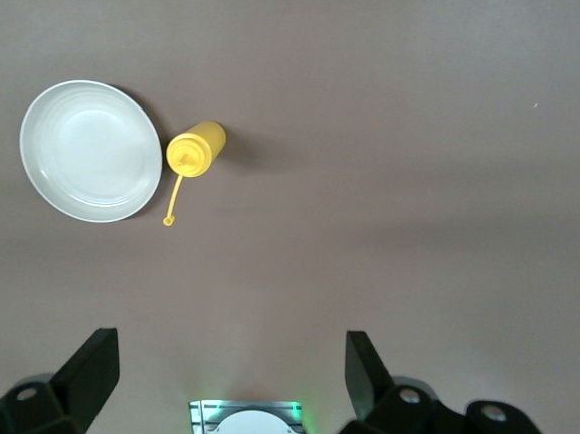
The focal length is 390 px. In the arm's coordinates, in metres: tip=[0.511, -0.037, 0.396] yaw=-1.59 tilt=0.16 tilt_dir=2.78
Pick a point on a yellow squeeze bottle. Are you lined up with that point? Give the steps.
Yellow squeeze bottle: pixel (192, 151)
Where the gripper would land: (265, 164)
Gap right in the picture ≈ -0.070 m
Gap up in the picture ≈ 0.042 m
Picture right, in the arm's axes = (cos(yaw), sin(yaw)) = (cos(-1.59), sin(-1.59)) = (-0.019, -1.000)
Picture up, in the arm's axes = (-sin(yaw), cos(yaw)) = (1.000, -0.019)
Move = gap right * picture right + gap up * picture up = -0.070 * (-0.019, -1.000) + 0.042 * (1.000, -0.019) = (0.043, 0.069) m
New position = tip + move = (0.511, -0.037) + (0.043, 0.069) = (0.554, 0.032) m
Distance to move = sqrt(0.043^2 + 0.069^2) = 0.081 m
Lined up (within 0.02 m)? 0.081 >= 0.02, so no
